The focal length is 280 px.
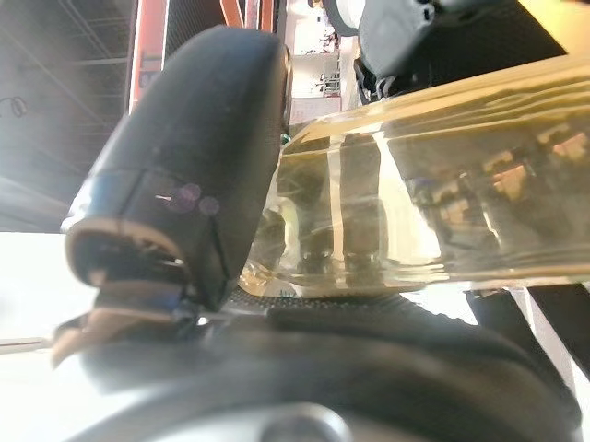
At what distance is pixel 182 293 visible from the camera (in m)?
0.056

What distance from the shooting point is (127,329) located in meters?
0.053
